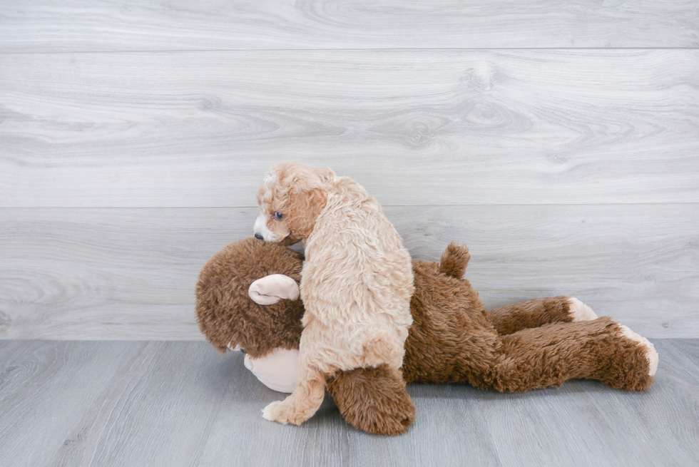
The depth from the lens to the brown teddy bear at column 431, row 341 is 87 cm.
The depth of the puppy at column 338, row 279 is 79 cm.
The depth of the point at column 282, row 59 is 95 cm.
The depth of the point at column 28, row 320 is 105 cm.
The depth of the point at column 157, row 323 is 104 cm.
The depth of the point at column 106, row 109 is 97 cm.
